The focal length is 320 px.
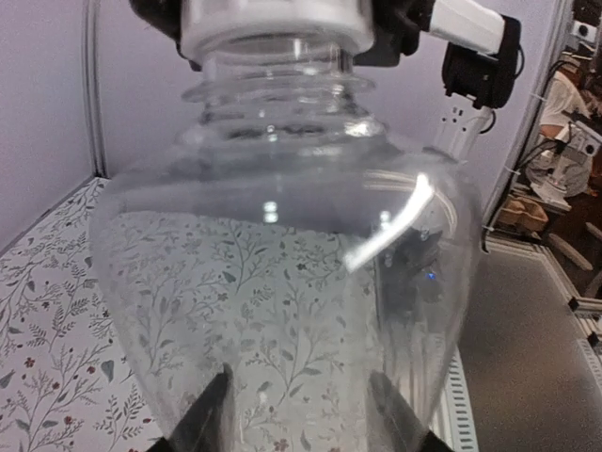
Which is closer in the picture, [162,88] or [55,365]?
[55,365]

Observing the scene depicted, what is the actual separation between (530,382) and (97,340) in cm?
66.8

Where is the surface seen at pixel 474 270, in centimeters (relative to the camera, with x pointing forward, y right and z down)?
(62.0, 38.3, 10.6)

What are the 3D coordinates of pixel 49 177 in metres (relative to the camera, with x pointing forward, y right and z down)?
(0.578, -0.569, -0.101)

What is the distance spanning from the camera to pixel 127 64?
61.7 cm

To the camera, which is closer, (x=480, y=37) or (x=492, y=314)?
(x=480, y=37)

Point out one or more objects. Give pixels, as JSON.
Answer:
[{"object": "bottle", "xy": [282, 282]}]

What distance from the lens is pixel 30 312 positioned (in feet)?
1.193

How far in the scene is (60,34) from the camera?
48.4 centimetres

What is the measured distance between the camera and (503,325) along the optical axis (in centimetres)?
49.3

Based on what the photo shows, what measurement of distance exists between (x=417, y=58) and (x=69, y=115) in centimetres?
78.7

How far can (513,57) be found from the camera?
30.1cm

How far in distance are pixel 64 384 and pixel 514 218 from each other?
1039 mm

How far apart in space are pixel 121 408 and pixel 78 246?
1.109ft

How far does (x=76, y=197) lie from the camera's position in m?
0.630

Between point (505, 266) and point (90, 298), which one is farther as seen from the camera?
point (505, 266)

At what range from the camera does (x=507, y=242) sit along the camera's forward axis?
74.4 cm

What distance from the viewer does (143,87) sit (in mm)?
644
